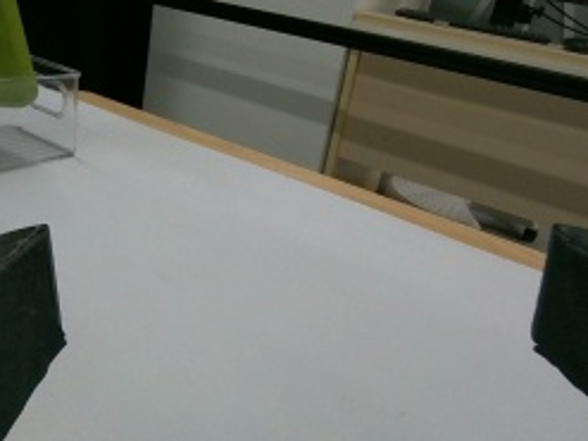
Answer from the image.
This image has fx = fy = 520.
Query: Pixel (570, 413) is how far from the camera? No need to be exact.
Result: About 10 in.
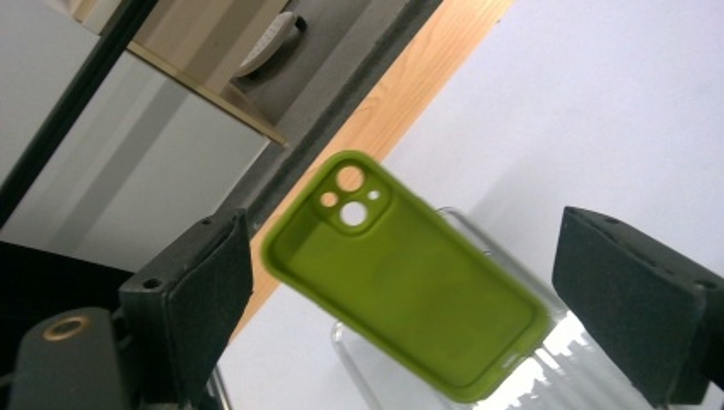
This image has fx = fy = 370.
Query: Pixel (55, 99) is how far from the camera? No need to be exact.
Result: About 38 in.
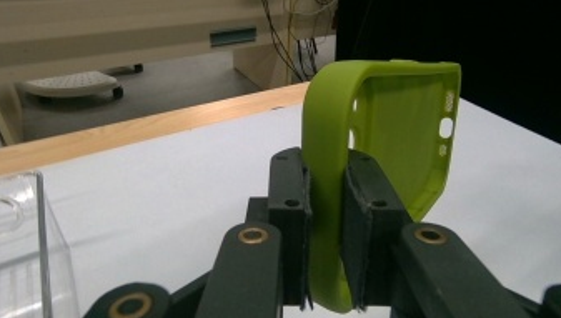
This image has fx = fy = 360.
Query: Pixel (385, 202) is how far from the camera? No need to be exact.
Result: About 3 in.
